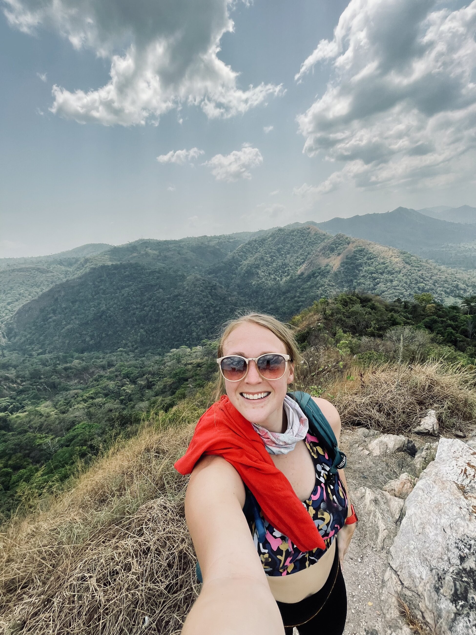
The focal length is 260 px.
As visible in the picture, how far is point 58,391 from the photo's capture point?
5188 cm

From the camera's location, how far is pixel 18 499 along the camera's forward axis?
6.11m

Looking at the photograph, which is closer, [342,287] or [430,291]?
[430,291]

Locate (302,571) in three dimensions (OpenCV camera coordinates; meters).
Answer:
(0.29, 1.13, 1.18)

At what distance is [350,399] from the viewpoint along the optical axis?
12.1 ft

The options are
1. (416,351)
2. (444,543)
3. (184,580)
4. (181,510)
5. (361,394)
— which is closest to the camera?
(444,543)

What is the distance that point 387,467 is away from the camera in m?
2.75

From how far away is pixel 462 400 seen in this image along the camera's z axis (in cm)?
340

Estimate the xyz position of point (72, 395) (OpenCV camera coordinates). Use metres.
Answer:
(-28.02, 13.27, 44.72)

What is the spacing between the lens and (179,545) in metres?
2.03

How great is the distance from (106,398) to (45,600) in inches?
1639

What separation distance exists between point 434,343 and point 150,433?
1297 centimetres

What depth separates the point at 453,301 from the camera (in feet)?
169

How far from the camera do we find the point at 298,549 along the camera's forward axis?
3.60 feet

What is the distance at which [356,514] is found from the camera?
2.17 m

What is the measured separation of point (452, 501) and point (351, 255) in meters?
86.8

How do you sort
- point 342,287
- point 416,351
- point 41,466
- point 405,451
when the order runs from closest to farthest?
1. point 405,451
2. point 416,351
3. point 41,466
4. point 342,287

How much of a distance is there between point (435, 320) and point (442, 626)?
71.3ft

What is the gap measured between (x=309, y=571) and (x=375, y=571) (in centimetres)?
110

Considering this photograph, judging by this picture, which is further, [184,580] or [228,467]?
[184,580]

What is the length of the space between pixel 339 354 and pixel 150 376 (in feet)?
131

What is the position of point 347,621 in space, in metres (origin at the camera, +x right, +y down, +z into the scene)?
(0.68, 1.90, 1.65)

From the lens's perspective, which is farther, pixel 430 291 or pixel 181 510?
pixel 430 291
